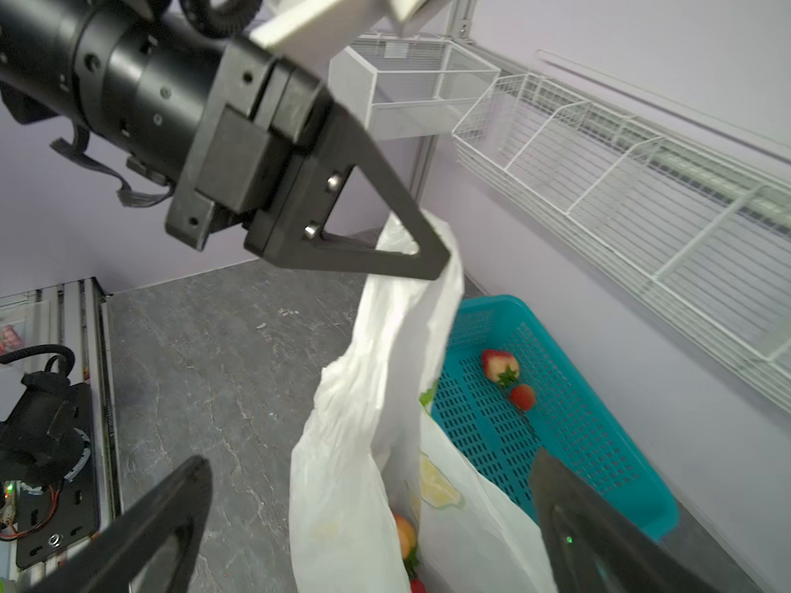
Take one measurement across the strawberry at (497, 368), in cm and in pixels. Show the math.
Physical size ≈ 5.9 cm
Edge pixels: (483, 368), (519, 368)
Size in pixels = 519 - 483 = 36 px
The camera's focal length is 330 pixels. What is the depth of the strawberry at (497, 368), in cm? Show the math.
Distance = focal length × physical size / size in pixels = 330 × 5.9 / 36 = 54.1 cm
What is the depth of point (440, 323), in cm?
17.4
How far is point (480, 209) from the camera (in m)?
0.75
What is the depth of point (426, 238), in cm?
15.4
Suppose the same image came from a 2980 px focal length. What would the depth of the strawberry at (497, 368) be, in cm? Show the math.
Distance = focal length × physical size / size in pixels = 2980 × 5.9 / 36 = 488.4 cm
